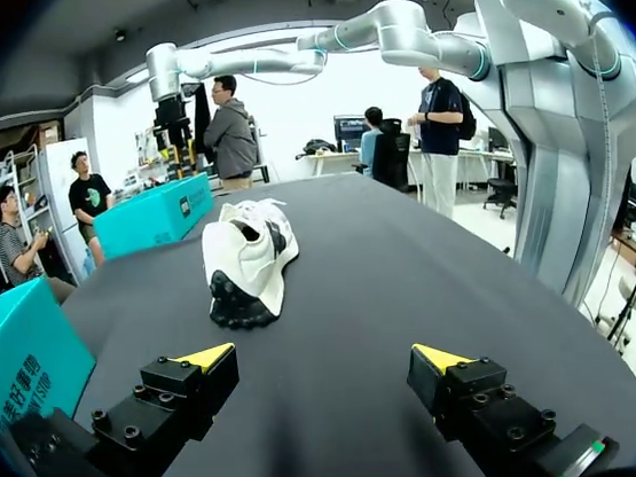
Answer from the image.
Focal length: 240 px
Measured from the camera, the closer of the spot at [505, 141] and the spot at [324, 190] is the spot at [324, 190].
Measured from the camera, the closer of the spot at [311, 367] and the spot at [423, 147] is the spot at [311, 367].
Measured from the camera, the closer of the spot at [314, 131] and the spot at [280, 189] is the spot at [280, 189].
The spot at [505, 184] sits 2.45 meters from the camera.
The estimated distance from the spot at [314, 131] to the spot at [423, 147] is 1.74 meters.
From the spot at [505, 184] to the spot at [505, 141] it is 1.70 meters.
